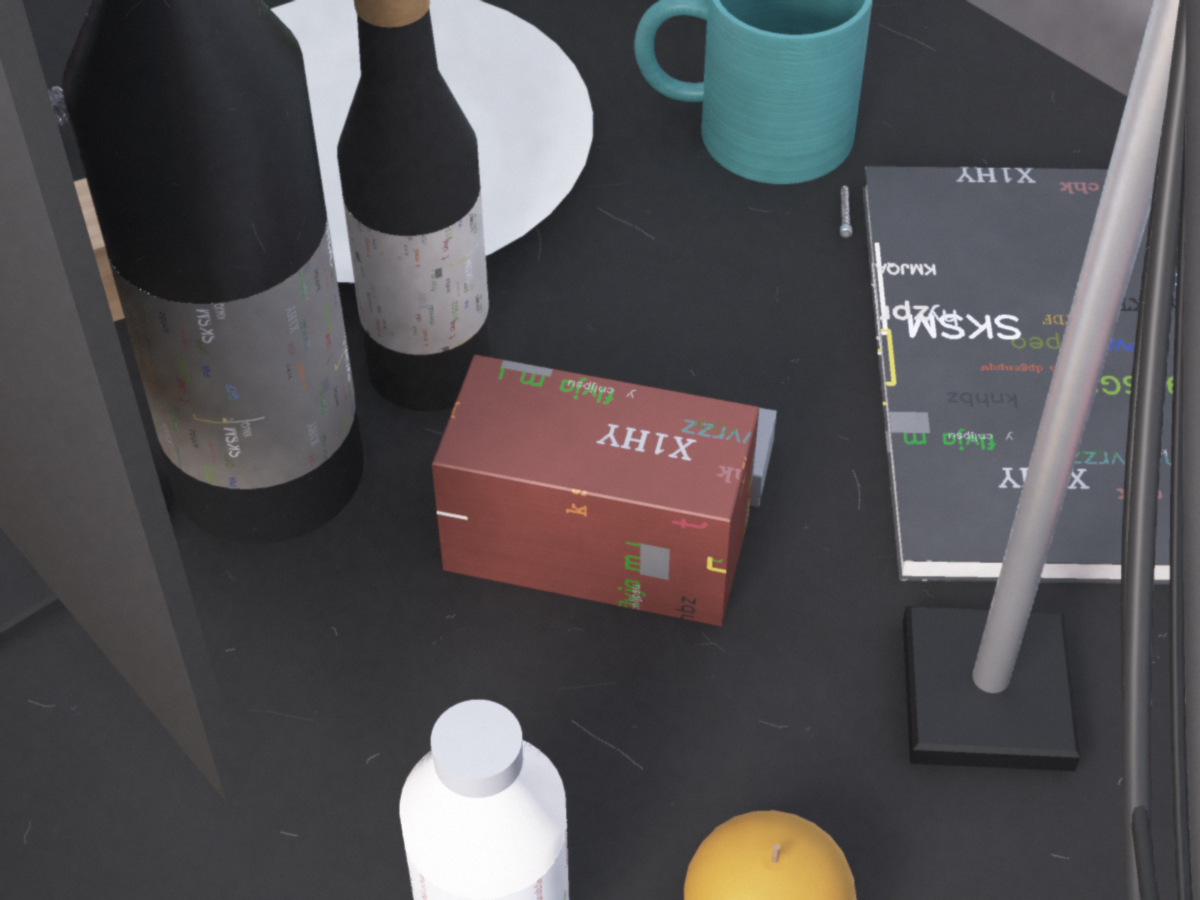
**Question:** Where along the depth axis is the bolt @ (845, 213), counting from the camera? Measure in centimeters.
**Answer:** 99.6

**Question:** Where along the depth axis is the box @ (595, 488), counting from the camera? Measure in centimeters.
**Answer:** 79.4

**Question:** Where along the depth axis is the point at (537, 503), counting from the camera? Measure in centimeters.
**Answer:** 80.6

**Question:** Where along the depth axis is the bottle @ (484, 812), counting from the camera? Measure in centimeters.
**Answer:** 64.9

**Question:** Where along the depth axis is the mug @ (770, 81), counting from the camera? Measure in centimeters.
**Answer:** 96.6

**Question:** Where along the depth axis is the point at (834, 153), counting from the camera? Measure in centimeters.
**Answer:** 101.4

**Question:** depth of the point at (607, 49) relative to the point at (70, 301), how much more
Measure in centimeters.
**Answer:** 62.0

